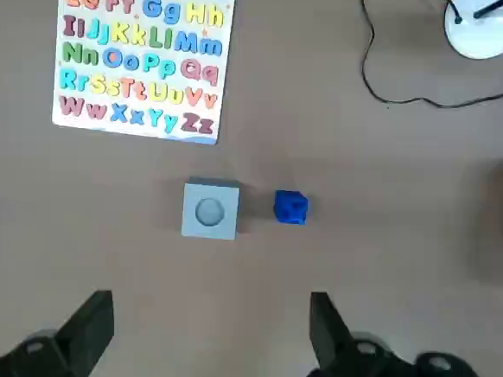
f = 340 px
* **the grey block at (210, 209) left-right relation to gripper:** Left.
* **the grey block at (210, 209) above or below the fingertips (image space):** Above.
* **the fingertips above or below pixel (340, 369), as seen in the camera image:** Above.
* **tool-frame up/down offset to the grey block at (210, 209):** Down: 3.8 centimeters.
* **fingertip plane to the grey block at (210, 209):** 41.1 centimeters.
